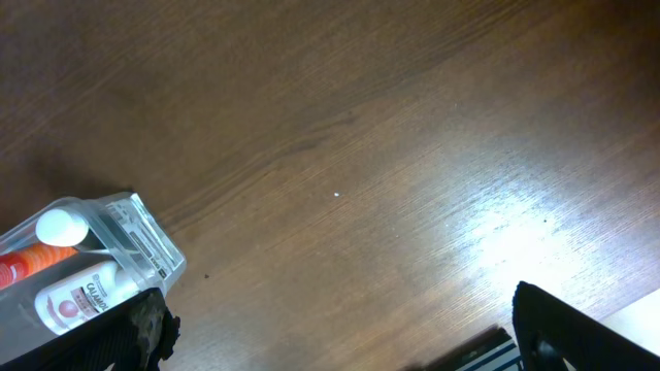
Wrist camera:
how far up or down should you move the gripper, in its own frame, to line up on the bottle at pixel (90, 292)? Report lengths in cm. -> The gripper should go 18.4 cm down.
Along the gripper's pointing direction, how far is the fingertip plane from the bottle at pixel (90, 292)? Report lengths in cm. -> The bottle at pixel (90, 292): 20.4 cm.
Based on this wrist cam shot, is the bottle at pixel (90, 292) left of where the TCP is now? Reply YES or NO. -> YES.
